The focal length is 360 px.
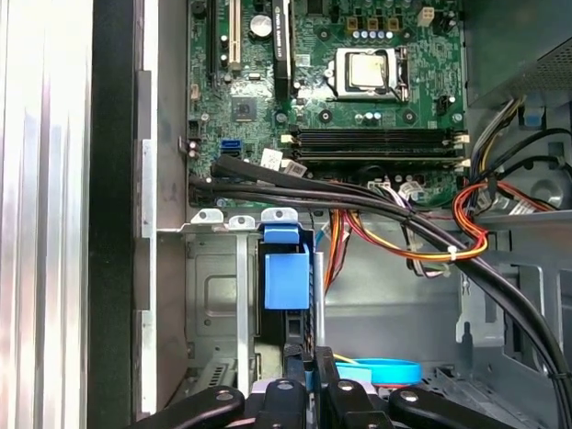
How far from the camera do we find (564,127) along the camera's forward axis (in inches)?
13.23

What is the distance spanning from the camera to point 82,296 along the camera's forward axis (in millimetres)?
322

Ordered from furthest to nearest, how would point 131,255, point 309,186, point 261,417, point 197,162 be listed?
point 197,162, point 309,186, point 131,255, point 261,417

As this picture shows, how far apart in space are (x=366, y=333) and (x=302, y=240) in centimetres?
18.2

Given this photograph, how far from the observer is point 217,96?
0.316 meters

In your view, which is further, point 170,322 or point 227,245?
point 227,245

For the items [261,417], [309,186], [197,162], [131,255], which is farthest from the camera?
[197,162]

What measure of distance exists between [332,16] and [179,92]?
15.2cm

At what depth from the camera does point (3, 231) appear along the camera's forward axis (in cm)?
32.2

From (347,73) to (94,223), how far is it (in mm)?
247

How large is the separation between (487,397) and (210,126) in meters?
0.314

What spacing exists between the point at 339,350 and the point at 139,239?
227 mm

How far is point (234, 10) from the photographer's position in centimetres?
31.6

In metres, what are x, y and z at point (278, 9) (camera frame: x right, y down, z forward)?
(-0.006, -0.145, 0.256)

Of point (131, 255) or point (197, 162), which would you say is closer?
point (131, 255)

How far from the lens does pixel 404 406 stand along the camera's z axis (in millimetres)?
100

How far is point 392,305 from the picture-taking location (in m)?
0.328

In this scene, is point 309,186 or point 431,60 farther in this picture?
point 431,60

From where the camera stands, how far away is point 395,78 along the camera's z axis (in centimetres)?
31.9

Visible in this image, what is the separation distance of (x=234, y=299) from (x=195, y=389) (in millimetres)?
85

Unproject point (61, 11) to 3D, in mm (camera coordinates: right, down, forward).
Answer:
(-210, -190, 337)

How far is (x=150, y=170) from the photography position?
0.535ft

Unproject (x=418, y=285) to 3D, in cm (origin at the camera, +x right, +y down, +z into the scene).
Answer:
(12.1, 6.5, 33.1)
